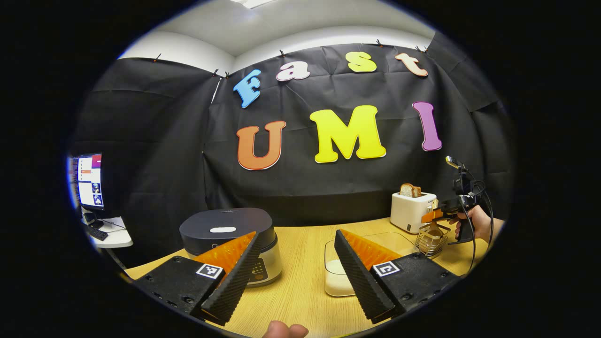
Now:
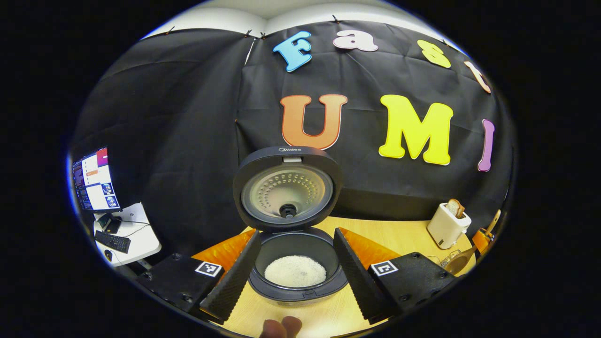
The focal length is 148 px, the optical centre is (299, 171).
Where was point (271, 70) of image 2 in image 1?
[230, 107]
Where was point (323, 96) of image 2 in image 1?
[268, 124]
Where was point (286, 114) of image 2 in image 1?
[240, 143]
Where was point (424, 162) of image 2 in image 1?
[359, 159]
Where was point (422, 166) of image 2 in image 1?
[359, 163]
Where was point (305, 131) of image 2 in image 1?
[255, 154]
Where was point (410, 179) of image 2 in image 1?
[350, 177]
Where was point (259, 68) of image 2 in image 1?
[222, 106]
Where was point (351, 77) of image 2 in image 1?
[288, 104]
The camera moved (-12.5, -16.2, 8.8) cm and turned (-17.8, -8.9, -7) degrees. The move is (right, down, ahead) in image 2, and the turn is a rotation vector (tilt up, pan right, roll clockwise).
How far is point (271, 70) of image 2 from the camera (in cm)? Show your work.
Same point in image 1: (230, 107)
Lens distortion: too large to triangulate
Depth by eye ≈ 69.3 cm
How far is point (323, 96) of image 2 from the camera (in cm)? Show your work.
Same point in image 1: (268, 124)
Lens distortion: too large to triangulate
Depth by eye ≈ 60.9 cm
